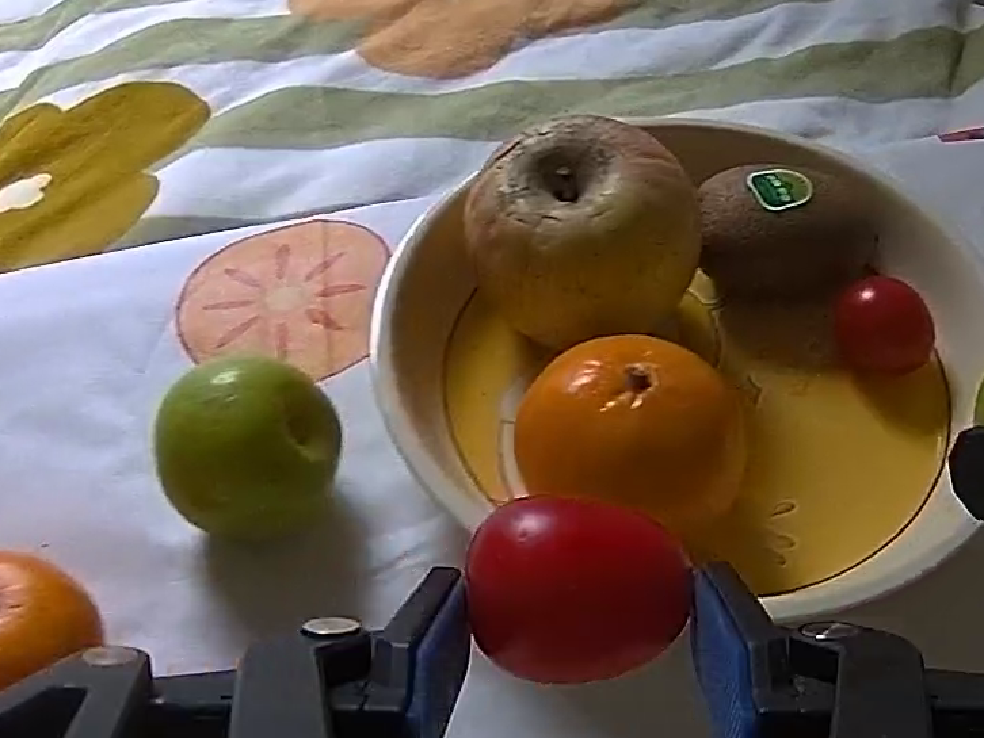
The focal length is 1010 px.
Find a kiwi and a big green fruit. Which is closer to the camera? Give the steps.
Kiwi: pixel (777, 233), depth ≈ 32.1 cm
Big green fruit: pixel (250, 440), depth ≈ 25.8 cm
Compare the depths: 25.8 < 32.1
Answer: big green fruit
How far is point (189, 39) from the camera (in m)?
0.779
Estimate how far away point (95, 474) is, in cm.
29.8
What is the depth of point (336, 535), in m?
0.287
